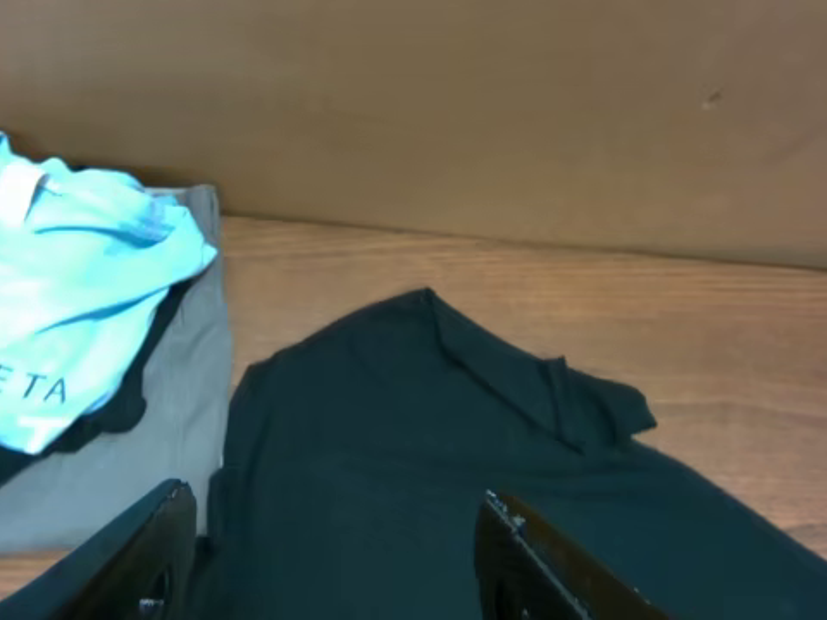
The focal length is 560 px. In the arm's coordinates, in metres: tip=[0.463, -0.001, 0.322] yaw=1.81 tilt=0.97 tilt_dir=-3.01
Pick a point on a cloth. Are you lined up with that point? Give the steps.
Cloth: pixel (397, 415)
Where the gripper would land if lowered vertically: (266, 588)
Gap right in the picture ≈ 0.096 m
Gap up in the picture ≈ 0.128 m
Picture right, in the arm's axes = (cos(yaw), sin(yaw)) = (cos(1.81), sin(1.81)) = (-0.237, 0.972)
Picture up, in the arm's axes = (-sin(yaw), cos(yaw)) = (-0.972, -0.237)
Move = gap right · picture right + gap up · picture up = 0.096 · (-0.237, 0.972) + 0.128 · (-0.972, -0.237) = (-0.147, 0.063) m
Goal = tip + move = (0.463, -0.001) + (-0.147, 0.063) = (0.316, 0.062) m
Distance to move = √((-0.147)² + 0.063²) = 0.160 m
Lined up (within 0.02 m)? 0.160 ≥ 0.02, so no
